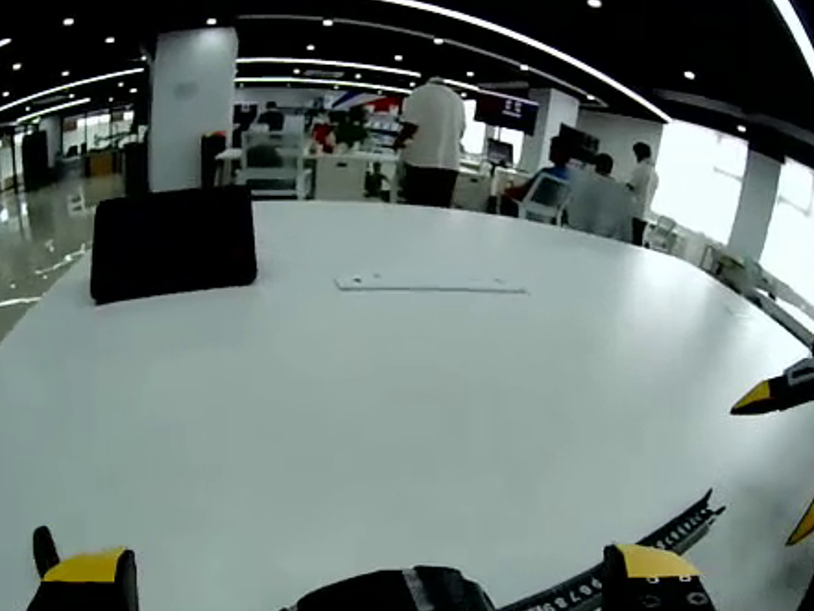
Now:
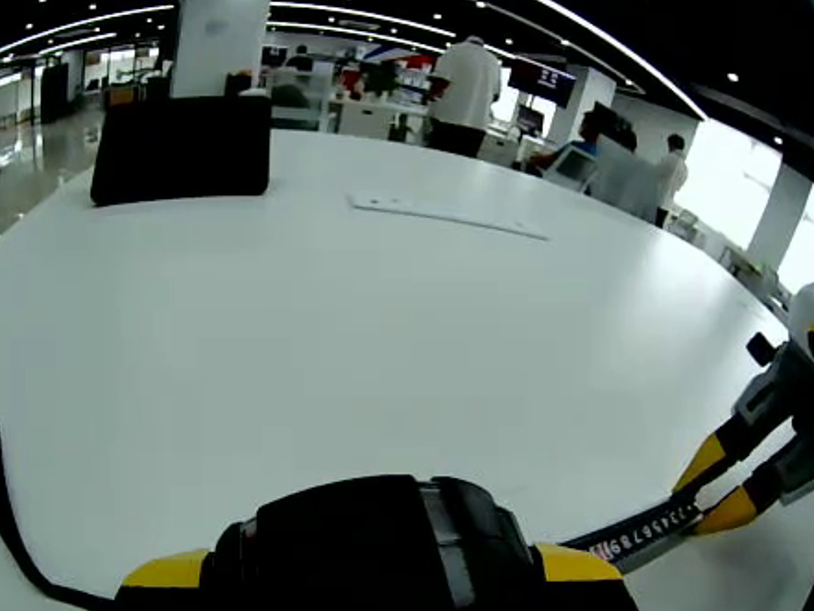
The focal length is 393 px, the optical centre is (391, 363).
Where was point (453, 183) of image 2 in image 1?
[431, 245]
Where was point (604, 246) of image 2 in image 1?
[584, 285]
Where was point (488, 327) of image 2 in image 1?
[477, 400]
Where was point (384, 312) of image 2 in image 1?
[382, 401]
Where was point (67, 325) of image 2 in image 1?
[92, 437]
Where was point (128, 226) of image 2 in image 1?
[131, 327]
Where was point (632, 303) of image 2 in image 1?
[614, 344]
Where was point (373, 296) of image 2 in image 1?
[370, 385]
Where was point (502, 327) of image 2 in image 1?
[491, 398]
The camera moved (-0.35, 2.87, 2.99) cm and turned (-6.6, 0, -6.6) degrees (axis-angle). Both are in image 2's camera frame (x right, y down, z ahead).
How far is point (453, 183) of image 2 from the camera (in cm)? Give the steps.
Match in image 1: (431, 245)
Lens distortion: too large to triangulate
Estimated depth ~ 59.6 cm
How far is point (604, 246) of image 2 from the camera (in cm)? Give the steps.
Match in image 1: (584, 285)
Lens distortion: too large to triangulate
Estimated depth ~ 54.7 cm
